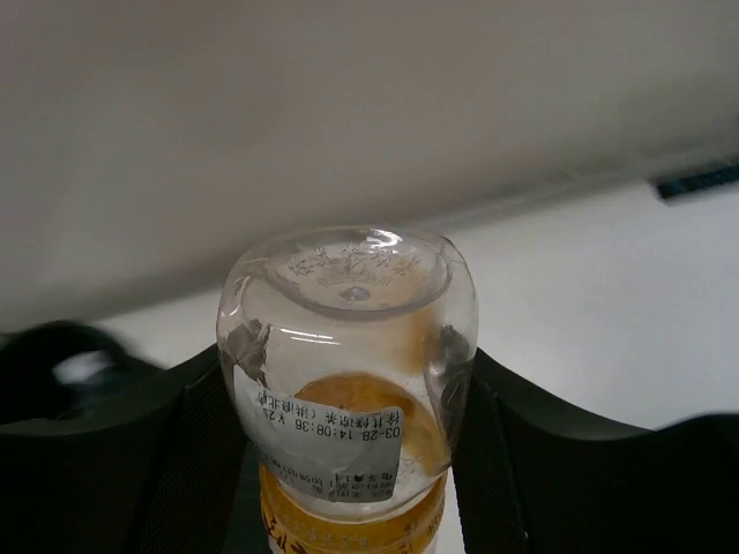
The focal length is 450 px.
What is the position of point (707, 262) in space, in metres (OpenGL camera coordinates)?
(0.344, 0.022, -0.456)

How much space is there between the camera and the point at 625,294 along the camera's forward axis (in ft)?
1.544

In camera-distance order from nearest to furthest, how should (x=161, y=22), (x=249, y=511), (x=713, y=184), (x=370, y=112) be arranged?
(x=161, y=22)
(x=249, y=511)
(x=370, y=112)
(x=713, y=184)

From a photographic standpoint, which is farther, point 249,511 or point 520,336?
point 520,336

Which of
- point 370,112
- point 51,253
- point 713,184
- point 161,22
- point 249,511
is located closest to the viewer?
point 161,22

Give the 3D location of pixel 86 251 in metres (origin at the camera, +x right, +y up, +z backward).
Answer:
(-0.377, 0.044, -0.595)

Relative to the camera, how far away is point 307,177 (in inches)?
19.91

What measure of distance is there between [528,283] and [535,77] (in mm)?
215

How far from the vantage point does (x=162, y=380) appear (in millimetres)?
97

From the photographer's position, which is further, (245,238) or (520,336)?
(245,238)

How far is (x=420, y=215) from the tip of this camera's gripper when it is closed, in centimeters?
45.6

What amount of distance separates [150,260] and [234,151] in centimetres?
25.9

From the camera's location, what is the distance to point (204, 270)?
666 millimetres

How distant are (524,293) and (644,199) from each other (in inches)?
6.77

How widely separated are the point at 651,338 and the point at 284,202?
423 mm

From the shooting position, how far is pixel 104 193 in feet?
1.635

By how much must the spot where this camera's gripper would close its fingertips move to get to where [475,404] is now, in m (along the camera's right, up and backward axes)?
(0.030, -0.010, 0.049)

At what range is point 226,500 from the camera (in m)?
0.116

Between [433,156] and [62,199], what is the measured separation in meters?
0.415

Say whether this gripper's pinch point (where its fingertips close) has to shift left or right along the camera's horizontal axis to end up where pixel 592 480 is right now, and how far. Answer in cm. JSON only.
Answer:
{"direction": "right", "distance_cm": 3.1}

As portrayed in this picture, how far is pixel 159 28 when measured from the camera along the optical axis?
1.118ft

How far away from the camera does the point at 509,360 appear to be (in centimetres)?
48.5

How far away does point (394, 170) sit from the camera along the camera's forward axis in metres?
0.506

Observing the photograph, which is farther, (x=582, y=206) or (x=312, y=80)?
(x=582, y=206)

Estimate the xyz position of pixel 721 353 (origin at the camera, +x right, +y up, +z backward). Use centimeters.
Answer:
(33.1, -6.6, -42.1)

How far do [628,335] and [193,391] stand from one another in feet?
1.542

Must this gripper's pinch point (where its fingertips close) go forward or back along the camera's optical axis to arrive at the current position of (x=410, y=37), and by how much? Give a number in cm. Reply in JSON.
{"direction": "forward", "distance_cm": 21.6}
